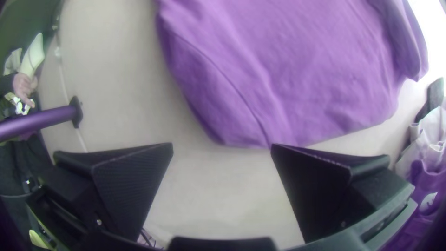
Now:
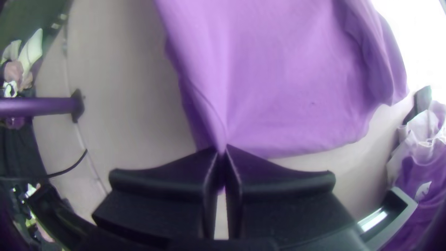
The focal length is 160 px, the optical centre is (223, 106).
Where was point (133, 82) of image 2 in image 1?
[122, 86]
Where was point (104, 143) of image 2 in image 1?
[104, 148]
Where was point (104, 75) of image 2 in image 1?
[96, 81]
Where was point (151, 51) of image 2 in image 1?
[137, 53]
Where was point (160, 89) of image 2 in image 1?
[149, 94]
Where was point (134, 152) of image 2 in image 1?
hidden
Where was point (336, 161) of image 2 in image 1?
hidden
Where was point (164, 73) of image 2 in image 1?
[151, 76]
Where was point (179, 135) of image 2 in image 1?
[171, 140]
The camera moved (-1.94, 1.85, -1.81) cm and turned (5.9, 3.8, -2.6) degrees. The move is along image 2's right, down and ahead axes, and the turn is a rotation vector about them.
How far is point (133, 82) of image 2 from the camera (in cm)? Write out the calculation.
Same point in image 1: (122, 86)
Lens distortion: too large to triangulate
Depth by eye ≈ 18.4 cm
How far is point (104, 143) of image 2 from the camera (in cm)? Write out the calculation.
Same point in image 1: (104, 148)
Lens distortion: too large to triangulate
Depth by eye ≈ 19.2 cm
